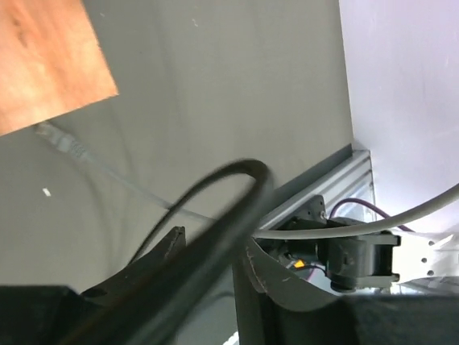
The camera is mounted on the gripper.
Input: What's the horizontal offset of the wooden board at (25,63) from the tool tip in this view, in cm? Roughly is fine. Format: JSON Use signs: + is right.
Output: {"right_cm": -14}
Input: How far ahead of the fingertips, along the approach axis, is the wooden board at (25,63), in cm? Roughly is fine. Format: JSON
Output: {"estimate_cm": 15}
